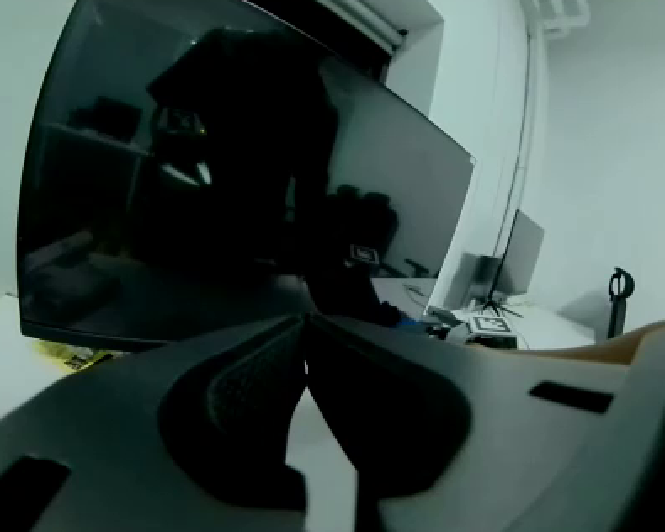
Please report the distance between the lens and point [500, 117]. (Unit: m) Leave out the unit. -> 1.032
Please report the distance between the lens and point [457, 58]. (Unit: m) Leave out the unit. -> 0.677
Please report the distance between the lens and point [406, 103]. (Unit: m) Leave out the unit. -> 0.291
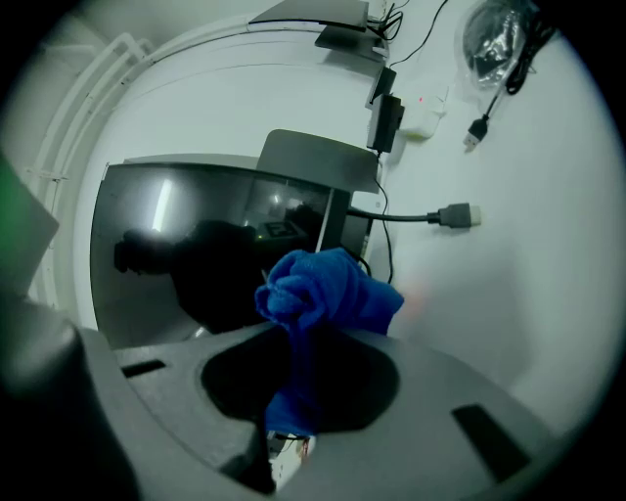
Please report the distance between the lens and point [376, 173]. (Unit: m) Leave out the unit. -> 0.266
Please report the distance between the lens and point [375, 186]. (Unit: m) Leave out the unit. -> 0.267
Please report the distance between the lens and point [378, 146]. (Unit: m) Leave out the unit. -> 0.192
